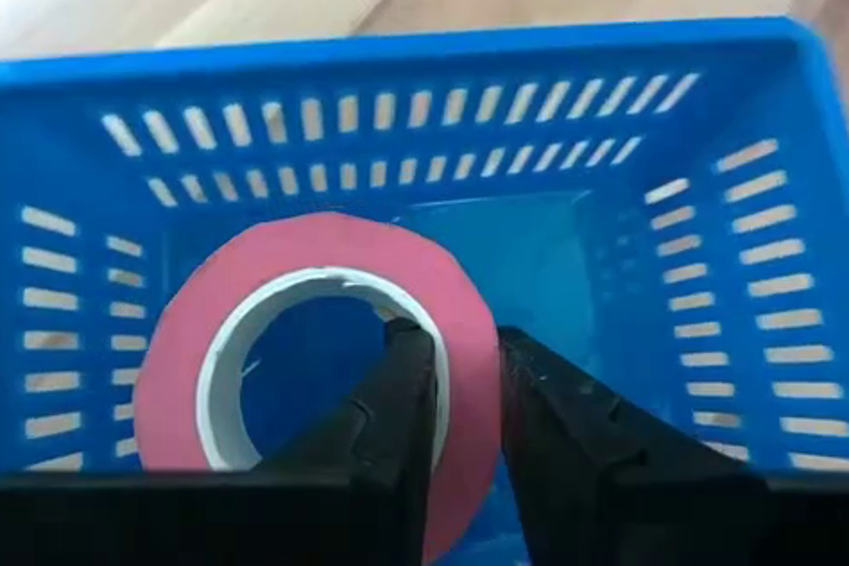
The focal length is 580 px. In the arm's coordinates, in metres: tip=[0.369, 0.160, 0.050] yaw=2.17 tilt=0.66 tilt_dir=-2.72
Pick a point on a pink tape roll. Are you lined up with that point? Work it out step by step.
Pink tape roll: pixel (300, 280)
Where the gripper would land if lowered straight down: (465, 350)
Gap right in the image ≈ -0.031 m
Gap up in the image ≈ 0.011 m
Image right, in the arm's axes = (cos(yaw), sin(yaw)) = (cos(2.17), sin(2.17)) = (-0.564, 0.826)
Image up, in the arm's axes = (-sin(yaw), cos(yaw)) = (-0.826, -0.564)
Move = gap right × image right + gap up × image up = -0.031 × (-0.564, 0.826) + 0.011 × (-0.826, -0.564) = (0.008, -0.032) m
Target = tip + move = (0.369, 0.160) + (0.008, -0.032) = (0.377, 0.128) m
Distance to move = √(0.008² + (-0.032)²) = 0.033 m
Lined up (within 0.02 m)? 0.033 ≥ 0.02, so no
